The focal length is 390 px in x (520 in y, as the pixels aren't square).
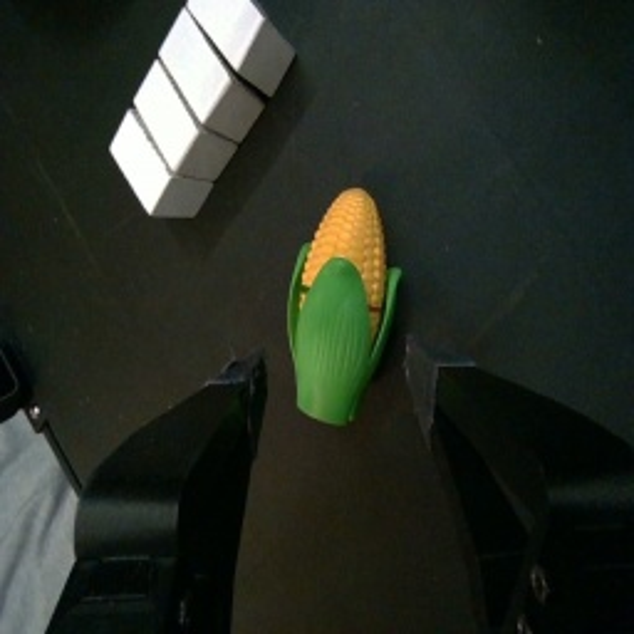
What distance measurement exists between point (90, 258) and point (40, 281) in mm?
51

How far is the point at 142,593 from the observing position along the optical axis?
2.60 inches

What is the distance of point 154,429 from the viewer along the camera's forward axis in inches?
3.52

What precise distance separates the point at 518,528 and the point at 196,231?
19.2 cm

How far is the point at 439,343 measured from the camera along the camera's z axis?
18.3cm

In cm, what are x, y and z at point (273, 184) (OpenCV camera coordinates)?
(-2.4, -5.2, 20.7)

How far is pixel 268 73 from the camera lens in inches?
7.51

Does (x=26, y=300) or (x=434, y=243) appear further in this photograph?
(x=26, y=300)

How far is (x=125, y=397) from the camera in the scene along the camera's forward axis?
0.833ft

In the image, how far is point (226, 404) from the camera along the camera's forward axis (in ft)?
0.333

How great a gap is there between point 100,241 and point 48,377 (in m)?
0.092

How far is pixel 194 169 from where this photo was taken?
7.82 inches

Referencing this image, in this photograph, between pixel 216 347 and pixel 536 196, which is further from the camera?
pixel 216 347

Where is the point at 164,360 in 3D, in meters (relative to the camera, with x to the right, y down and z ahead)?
(-0.095, 0.021, 0.240)

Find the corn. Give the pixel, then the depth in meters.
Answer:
(343,305), 0.166 meters

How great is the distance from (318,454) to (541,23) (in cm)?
18.0

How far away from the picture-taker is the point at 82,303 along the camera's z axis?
26.2 cm

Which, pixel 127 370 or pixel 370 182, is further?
pixel 127 370
